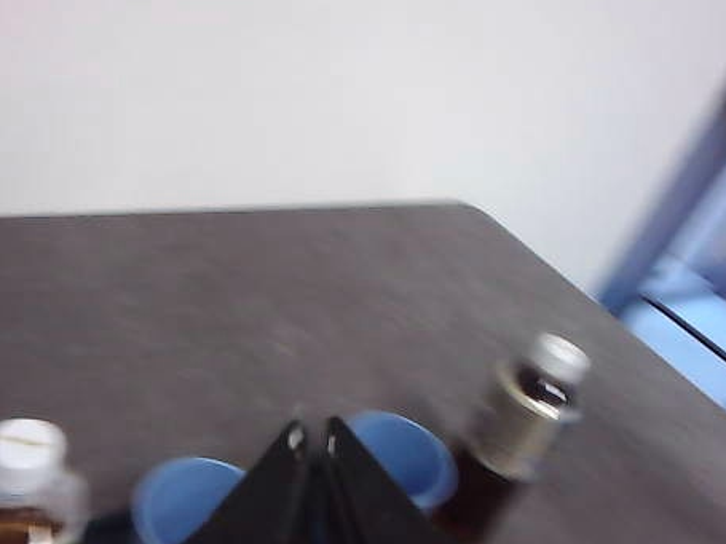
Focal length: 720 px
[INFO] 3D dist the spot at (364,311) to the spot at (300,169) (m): 0.25
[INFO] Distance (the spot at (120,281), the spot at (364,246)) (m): 0.37
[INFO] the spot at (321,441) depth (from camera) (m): 0.69
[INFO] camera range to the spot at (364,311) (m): 0.90
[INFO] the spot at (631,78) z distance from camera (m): 1.37
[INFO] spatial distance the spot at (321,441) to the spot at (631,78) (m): 1.00
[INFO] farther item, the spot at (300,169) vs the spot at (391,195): spot at (391,195)
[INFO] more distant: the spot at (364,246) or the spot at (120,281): spot at (364,246)
